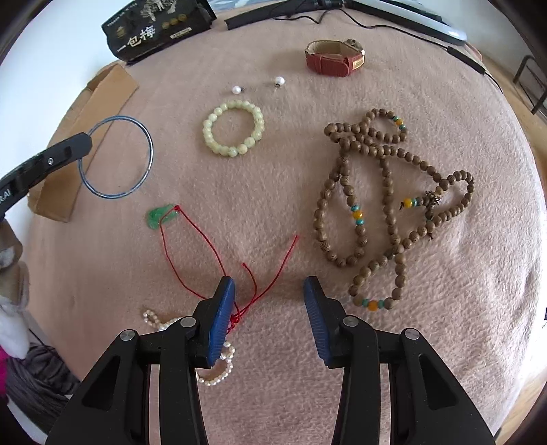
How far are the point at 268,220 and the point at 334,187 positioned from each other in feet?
0.151

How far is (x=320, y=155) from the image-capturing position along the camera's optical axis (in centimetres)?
13.3

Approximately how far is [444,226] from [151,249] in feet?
0.703

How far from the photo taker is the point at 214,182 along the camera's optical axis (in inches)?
5.83

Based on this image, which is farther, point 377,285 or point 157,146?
point 157,146

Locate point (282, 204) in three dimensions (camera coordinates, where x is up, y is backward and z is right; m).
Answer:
(0.015, -0.132, 0.009)

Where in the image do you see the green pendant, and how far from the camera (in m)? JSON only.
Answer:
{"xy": [159, 216], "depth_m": 0.153}

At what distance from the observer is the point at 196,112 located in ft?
0.577

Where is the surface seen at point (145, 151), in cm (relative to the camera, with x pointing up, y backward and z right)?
(7.8, -18.0, -12.8)

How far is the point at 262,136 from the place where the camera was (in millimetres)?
148

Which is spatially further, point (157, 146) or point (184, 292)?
point (157, 146)

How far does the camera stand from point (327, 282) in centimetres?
11.5

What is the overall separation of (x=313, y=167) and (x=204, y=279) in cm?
10.3

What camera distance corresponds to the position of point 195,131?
0.168 metres

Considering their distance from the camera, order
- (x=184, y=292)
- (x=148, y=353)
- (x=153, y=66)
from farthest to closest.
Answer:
(x=153, y=66)
(x=184, y=292)
(x=148, y=353)

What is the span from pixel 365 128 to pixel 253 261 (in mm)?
116

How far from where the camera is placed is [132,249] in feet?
0.506

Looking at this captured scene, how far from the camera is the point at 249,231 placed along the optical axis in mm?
133
